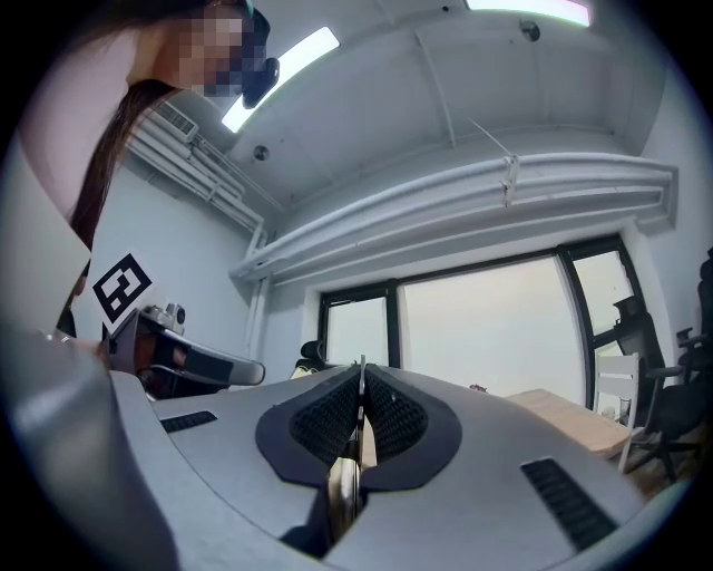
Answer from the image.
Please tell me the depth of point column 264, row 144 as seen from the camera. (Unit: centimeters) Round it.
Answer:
159 cm
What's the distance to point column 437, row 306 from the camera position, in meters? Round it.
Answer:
1.46 m
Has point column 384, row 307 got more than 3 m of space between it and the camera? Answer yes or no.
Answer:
no
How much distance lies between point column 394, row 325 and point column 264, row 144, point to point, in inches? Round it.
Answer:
104 in
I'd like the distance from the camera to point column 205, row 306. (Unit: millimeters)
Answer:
1602 mm
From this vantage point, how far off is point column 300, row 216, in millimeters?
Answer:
2337 mm
